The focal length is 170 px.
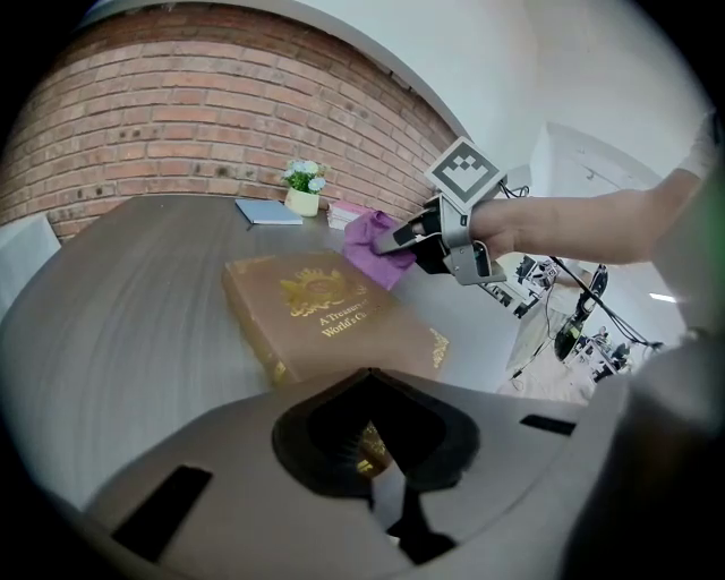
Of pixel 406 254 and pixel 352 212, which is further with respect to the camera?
pixel 352 212

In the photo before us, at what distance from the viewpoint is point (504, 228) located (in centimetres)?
15.0

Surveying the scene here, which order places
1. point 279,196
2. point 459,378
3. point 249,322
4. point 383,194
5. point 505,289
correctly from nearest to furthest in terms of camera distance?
point 249,322 < point 459,378 < point 279,196 < point 383,194 < point 505,289

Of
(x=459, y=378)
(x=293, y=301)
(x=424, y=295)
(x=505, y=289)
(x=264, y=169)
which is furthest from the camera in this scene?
(x=505, y=289)

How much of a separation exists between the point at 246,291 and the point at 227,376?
0.243 ft

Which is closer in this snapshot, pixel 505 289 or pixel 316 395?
pixel 316 395

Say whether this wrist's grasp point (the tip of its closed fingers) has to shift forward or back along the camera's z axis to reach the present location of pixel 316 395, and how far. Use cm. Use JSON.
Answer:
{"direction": "back", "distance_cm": 4.1}

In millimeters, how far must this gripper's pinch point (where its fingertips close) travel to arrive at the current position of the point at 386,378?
19

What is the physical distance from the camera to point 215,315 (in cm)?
14.5

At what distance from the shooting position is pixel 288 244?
1.090 ft

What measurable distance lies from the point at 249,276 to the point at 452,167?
235 mm

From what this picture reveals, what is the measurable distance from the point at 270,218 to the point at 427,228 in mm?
393

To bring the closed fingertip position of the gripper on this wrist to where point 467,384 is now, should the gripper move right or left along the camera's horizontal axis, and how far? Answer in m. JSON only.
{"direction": "right", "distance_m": 0.129}

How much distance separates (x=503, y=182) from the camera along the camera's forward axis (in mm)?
132

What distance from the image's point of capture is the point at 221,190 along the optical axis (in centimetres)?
44.5

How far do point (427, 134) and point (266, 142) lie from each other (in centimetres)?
78.2

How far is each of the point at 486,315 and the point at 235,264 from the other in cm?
54.1

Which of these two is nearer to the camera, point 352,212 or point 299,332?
point 299,332

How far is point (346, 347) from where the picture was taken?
129mm

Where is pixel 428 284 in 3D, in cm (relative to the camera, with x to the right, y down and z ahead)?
(16.2, -0.3, 42.0)

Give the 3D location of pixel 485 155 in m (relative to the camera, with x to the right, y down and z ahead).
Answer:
(0.122, -0.133, 0.127)

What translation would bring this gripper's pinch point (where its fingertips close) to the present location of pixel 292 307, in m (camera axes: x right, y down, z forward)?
(-0.070, -0.035, 0.029)

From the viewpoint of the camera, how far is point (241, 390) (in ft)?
0.34

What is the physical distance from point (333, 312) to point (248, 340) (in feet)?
0.28

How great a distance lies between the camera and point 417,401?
64mm

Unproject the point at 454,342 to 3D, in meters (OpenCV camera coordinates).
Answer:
(0.149, 0.094, 0.258)

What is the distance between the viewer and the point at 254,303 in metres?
0.13
